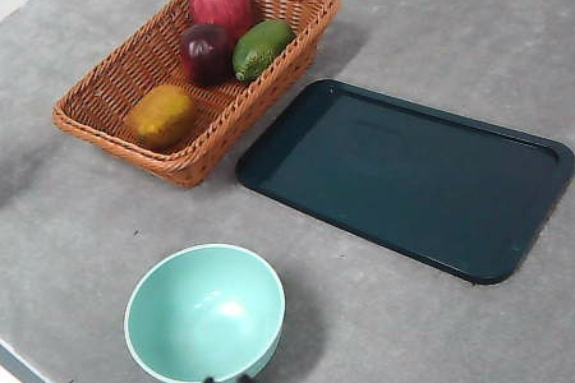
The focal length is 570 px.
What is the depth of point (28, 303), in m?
0.525
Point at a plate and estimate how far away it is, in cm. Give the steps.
Location: (408, 176)
Endpoints: (277, 117), (545, 224)
Apparent size = sqrt((545 - 277)**2 + (224 - 117)**2) = 289 px
True size ~ 27.0 cm
Depth = focal length * true size / apparent size = 570 * 27.0 / 289 = 53.3 cm
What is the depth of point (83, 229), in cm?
56.8
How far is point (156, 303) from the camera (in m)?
0.450
